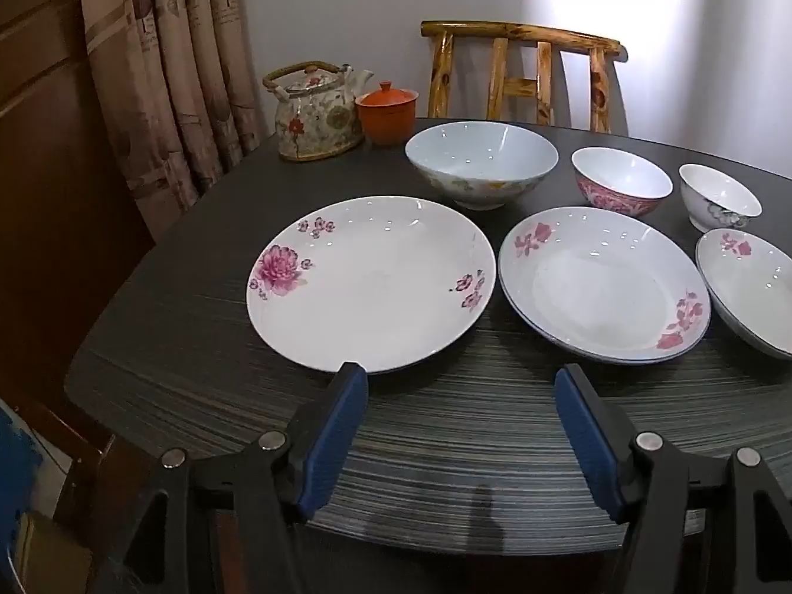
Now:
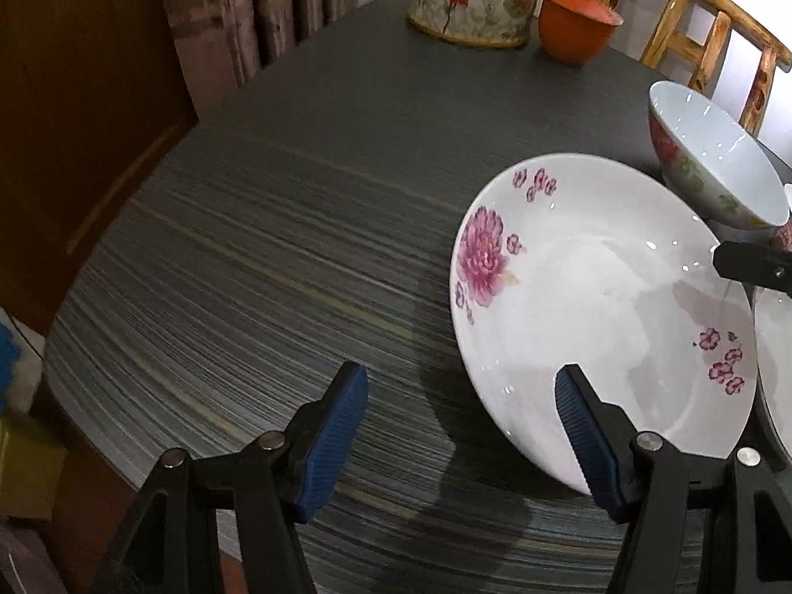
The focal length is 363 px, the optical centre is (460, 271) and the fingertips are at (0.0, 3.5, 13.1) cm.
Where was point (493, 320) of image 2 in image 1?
[287, 303]
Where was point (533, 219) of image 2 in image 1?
[321, 247]
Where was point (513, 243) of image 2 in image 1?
[306, 264]
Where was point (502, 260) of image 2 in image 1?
[297, 273]
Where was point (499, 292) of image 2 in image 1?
[293, 289]
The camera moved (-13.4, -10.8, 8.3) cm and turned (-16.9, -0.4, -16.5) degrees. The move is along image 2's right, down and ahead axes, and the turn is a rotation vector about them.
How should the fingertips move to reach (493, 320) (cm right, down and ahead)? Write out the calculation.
In image 1: (287, 303)
Lens distortion: too large to triangulate
Depth ~ 15.9 cm
Right of the camera = (x - centre x) * depth / focal length = (493 - 460) * 15.9 / 363 = 1.4 cm
Down from the camera = (y - centre y) * depth / focal length = (320 - 271) * 15.9 / 363 = 2.1 cm
Offset = (right, down, depth) - fingertips = (1.4, 2.1, 15.9) - (0.0, 3.5, 13.1) = (1.4, -1.4, 2.8) cm
If I closed now, would that point be between the fingertips? no
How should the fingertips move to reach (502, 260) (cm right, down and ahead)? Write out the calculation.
In image 1: (297, 273)
Lens distortion: too large to triangulate
Depth ~ 17.5 cm
Right of the camera = (x - centre x) * depth / focal length = (502 - 460) * 17.5 / 363 = 2.0 cm
Down from the camera = (y - centre y) * depth / focal length = (260 - 271) * 17.5 / 363 = -0.5 cm
Offset = (right, down, depth) - fingertips = (2.0, -0.5, 17.5) - (0.0, 3.5, 13.1) = (2.0, -4.0, 4.4) cm
If I closed now, would that point be between the fingertips? no
